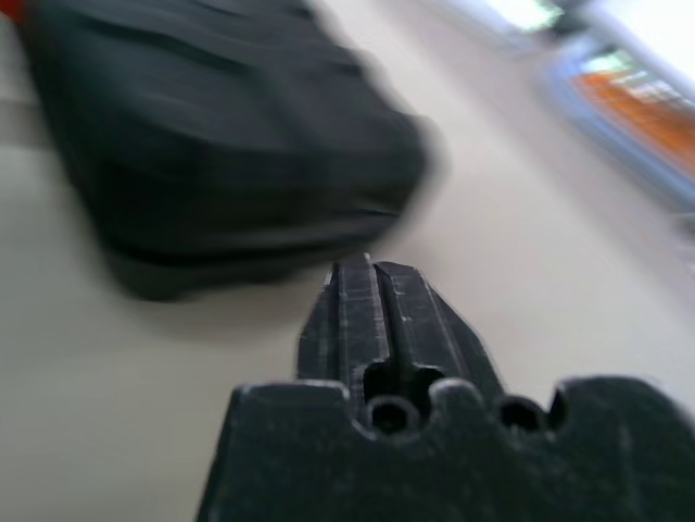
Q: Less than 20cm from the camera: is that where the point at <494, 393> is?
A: yes
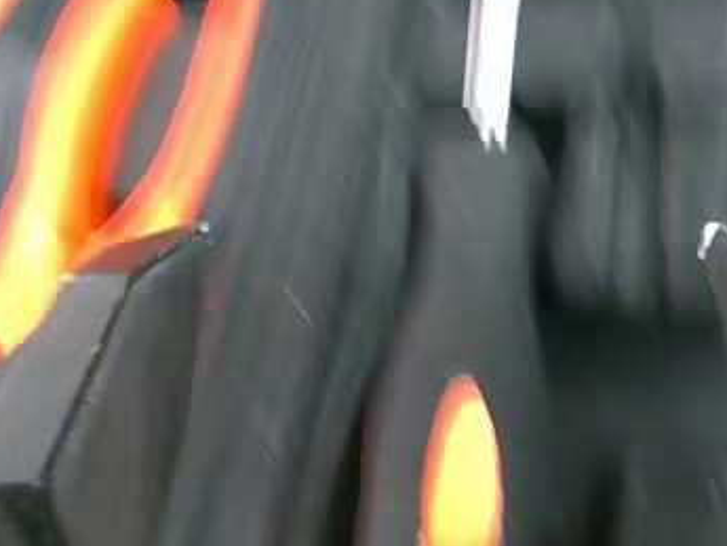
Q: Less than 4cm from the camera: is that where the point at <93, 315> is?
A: no
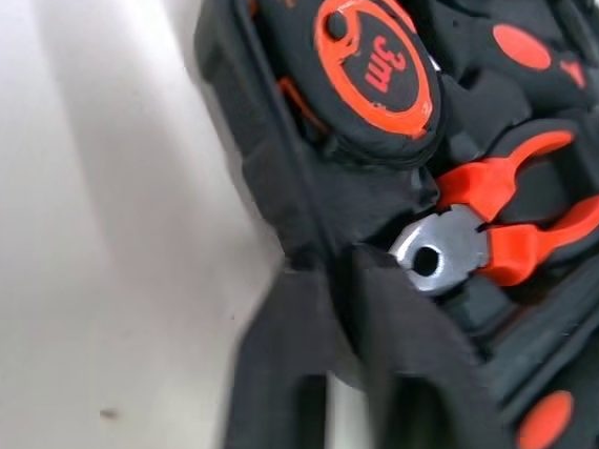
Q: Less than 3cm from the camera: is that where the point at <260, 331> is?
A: no
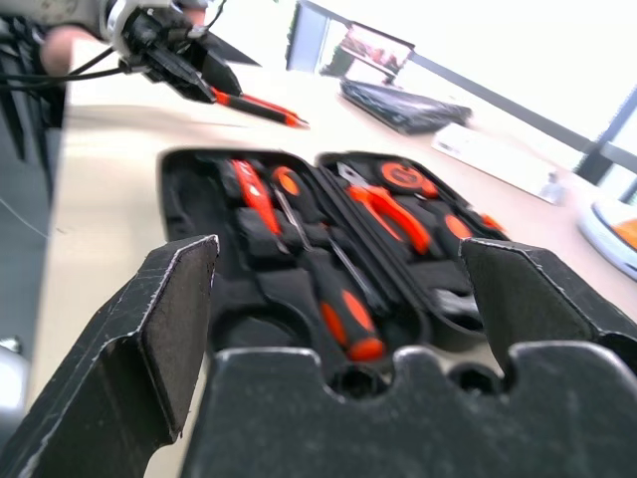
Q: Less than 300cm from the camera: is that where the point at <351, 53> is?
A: yes
